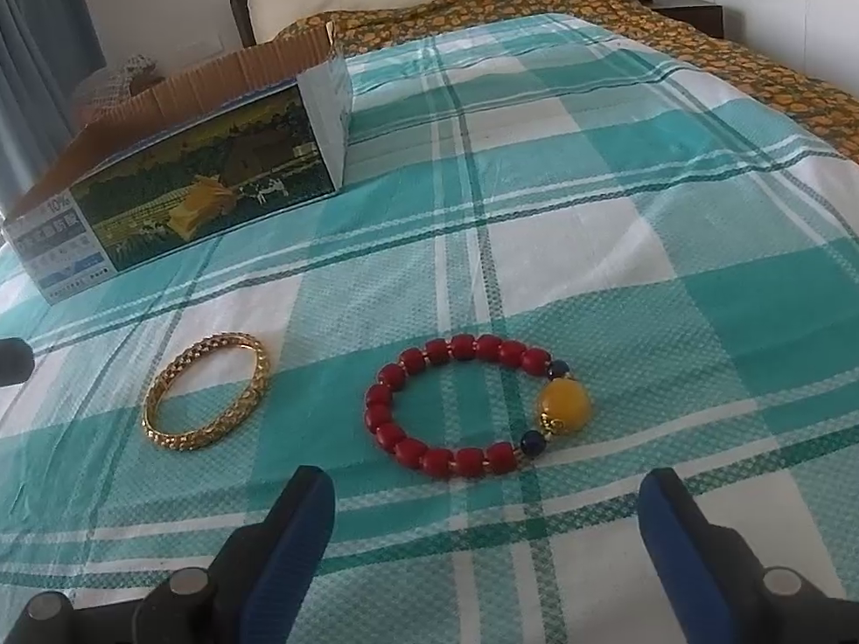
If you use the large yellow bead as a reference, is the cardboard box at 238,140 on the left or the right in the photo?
left

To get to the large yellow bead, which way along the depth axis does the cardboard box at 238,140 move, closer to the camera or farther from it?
closer

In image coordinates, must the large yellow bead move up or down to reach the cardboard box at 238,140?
up

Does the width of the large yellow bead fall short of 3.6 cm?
yes

